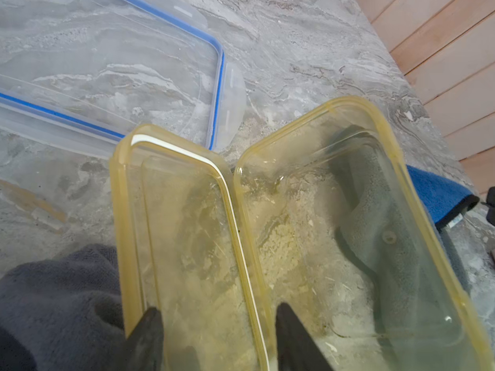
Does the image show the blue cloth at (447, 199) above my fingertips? Yes.
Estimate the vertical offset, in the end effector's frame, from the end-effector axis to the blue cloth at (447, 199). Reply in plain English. Shift 8.1 cm down.
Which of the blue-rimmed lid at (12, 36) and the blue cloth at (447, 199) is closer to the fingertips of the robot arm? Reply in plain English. The blue-rimmed lid is nearest.
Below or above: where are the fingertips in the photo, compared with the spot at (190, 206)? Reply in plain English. The fingertips appear below the spot at (190, 206) in the photo.
